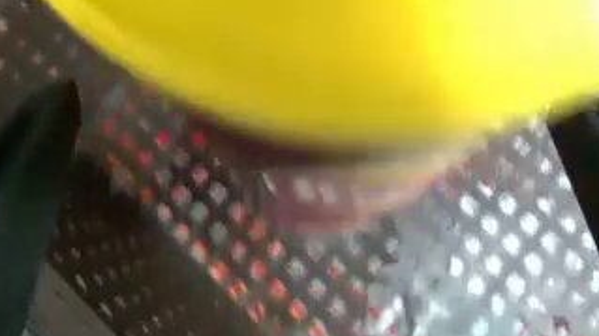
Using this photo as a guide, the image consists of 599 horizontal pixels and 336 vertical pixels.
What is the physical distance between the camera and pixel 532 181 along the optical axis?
0.284 m

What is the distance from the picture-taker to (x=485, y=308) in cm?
27.6

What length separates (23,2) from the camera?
21.0 cm

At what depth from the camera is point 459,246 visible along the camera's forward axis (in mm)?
278

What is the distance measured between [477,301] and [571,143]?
0.566ft

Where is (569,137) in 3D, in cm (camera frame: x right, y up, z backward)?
(5.0, 0.6, -11.8)

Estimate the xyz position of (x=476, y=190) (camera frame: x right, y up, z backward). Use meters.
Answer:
(0.078, -0.010, -0.282)

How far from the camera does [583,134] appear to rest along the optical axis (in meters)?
0.113

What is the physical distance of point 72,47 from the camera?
0.237 meters

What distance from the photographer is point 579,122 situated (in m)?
0.114

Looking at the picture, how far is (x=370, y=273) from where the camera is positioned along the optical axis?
0.275 meters

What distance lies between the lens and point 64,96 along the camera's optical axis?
0.377 ft

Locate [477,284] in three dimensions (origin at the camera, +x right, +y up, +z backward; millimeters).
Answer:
(77, -50, -277)

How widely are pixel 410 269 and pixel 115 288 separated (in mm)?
128
